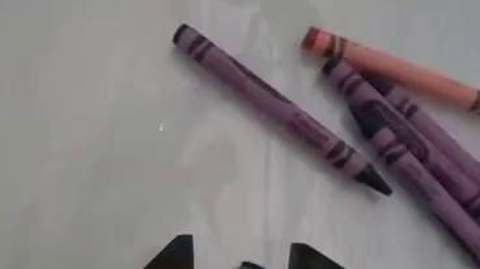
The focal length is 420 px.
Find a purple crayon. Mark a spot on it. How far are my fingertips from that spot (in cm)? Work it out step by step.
Where the fingertips would meet: at (240, 261), depth: about 10.9 cm
Purple crayon: at (192, 43), depth: about 14.8 cm
Forward = object depth - fingertip depth = 14.8 - 10.9 = 3.9 cm
Right of the fingertips: about -1.3 cm
Down from the fingertips: about -7.0 cm
Distance = sqrt(forward^2 + right^2 + down^2) = sqrt(3.9^2 + (-1.3)^2 + (-7.0)^2) = 8.1 cm
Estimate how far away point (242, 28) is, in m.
0.161
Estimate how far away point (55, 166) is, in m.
0.131
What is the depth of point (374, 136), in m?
0.149
